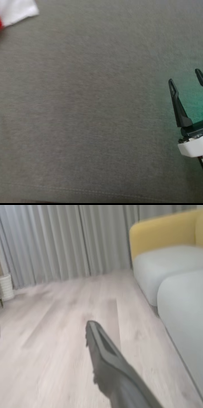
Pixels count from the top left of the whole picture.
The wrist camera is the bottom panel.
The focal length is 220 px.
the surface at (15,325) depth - 79 inches
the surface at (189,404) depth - 38 inches
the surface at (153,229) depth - 103 inches
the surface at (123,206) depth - 133 inches
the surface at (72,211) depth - 133 inches
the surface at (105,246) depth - 140 inches
